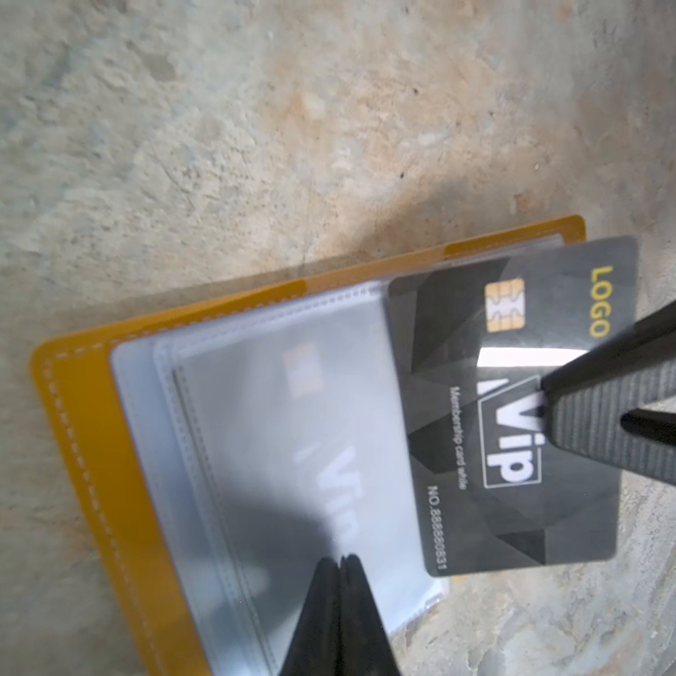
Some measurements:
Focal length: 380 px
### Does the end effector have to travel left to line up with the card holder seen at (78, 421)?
yep

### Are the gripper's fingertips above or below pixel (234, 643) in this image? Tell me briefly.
In the image, the gripper's fingertips are above pixel (234, 643).

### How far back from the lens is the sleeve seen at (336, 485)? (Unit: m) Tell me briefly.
0.10 meters or so.

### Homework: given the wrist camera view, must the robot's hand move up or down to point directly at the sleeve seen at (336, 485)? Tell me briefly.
Up.

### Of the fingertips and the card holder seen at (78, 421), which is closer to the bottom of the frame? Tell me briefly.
The fingertips are nearer the bottom of the frame than the card holder seen at (78, 421).

